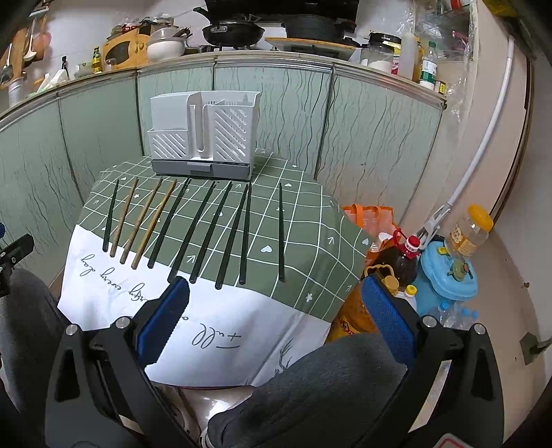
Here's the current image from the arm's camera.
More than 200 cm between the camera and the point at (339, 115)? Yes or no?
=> No.
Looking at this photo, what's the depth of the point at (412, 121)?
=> 59.6 cm.
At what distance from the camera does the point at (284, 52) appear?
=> 57.8 cm.
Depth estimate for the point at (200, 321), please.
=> 20.8 cm.
